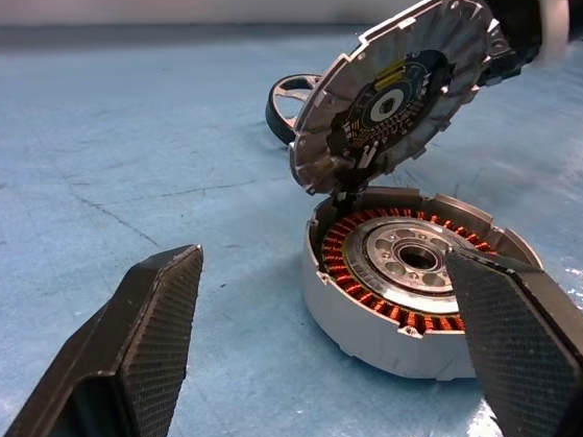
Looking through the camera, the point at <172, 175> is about 0.275 m away.
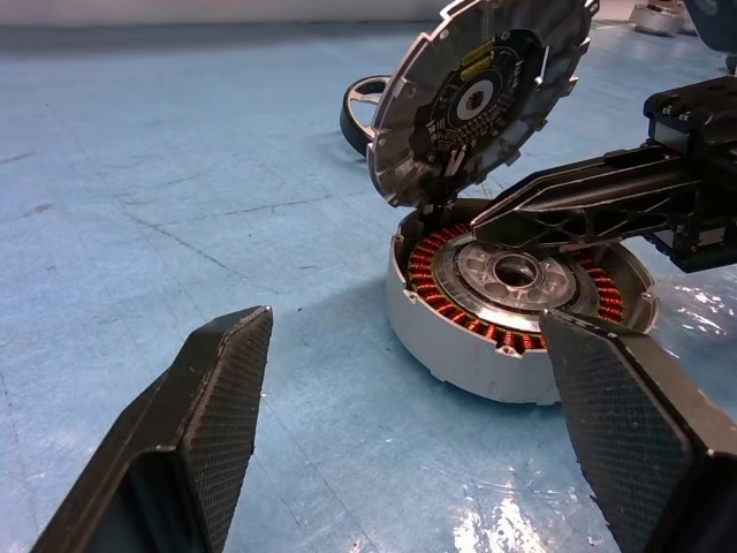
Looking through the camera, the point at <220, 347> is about 0.078 m away.
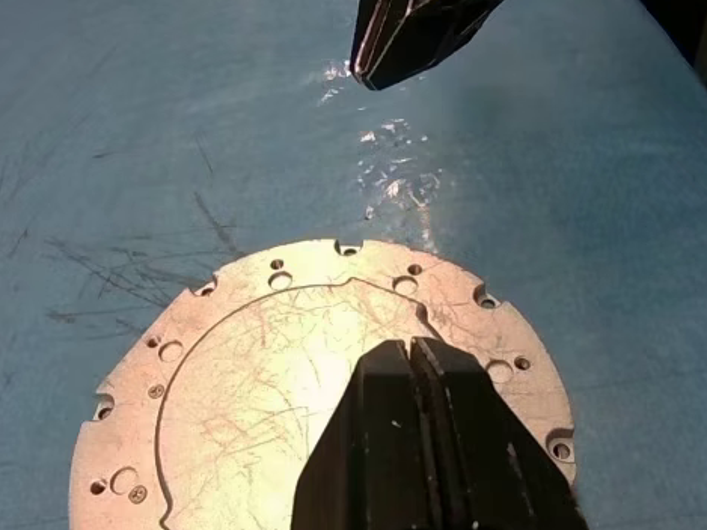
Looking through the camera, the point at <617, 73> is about 0.231 m away.
